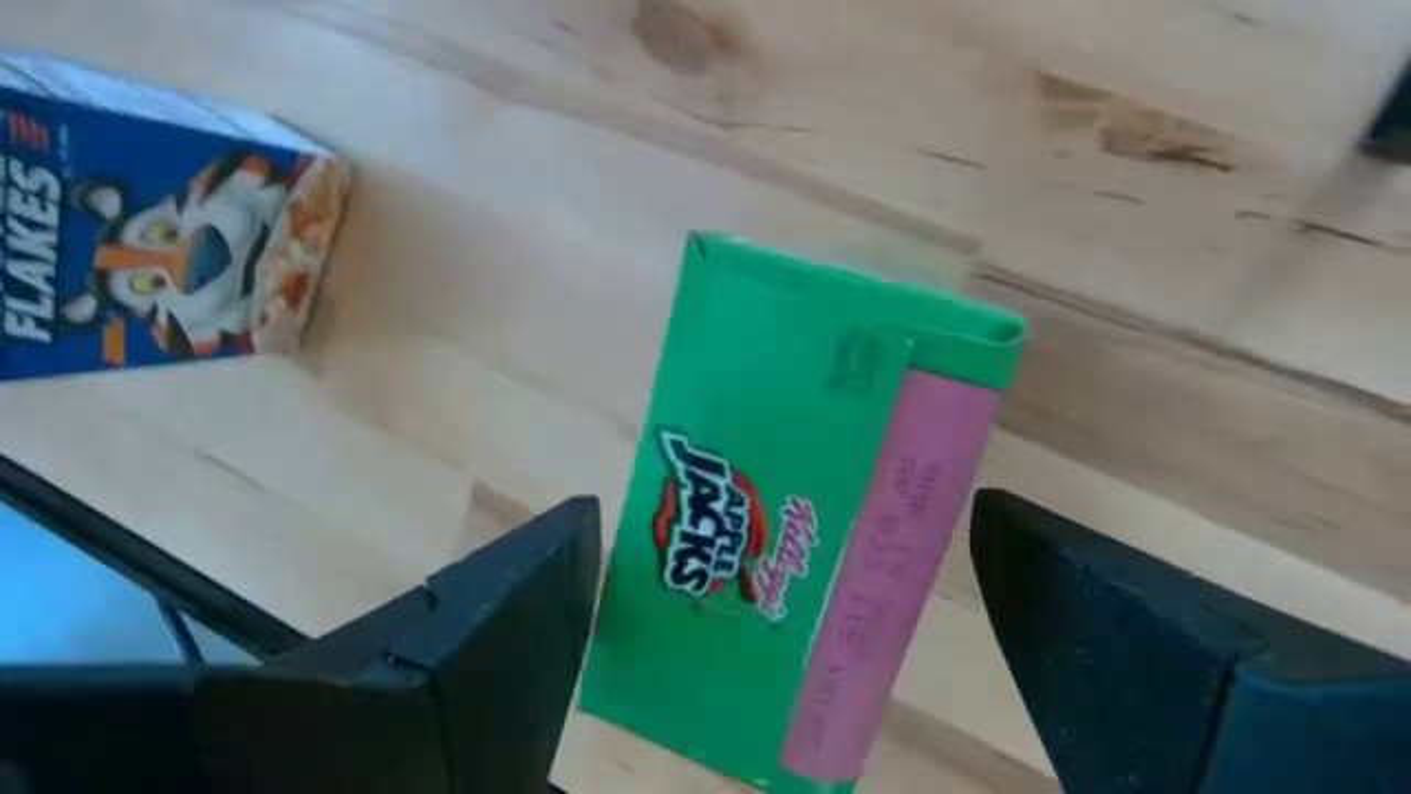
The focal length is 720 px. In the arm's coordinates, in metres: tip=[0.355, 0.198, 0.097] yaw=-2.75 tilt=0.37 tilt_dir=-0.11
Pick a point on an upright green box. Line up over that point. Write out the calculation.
Upright green box: at (805, 541)
Where the gripper would land: (788, 520)
Offset right in the image ≈ 0.007 m
Offset up in the image ≈ 0.005 m (measured parallel to the ground, though from here the point appears below the landing spot)
Image right, in the arm's axes = (cos(yaw), sin(yaw)) = (cos(-2.75), sin(-2.75)) = (-0.924, -0.382)
Image up, in the arm's axes = (-sin(yaw), cos(yaw)) = (0.382, -0.924)
Move = offset right × image right + offset up × image up = 0.007 × (-0.924, -0.382) + 0.005 × (0.382, -0.924) = (-0.005, -0.007) m
New position = tip + move = (0.355, 0.198) + (-0.005, -0.007) = (0.350, 0.191) m
Length of the move = √((-0.005)² + (-0.007)²) = 0.009 m
Already lined up (within 0.02 m)? 0.009 < 0.02, so yes
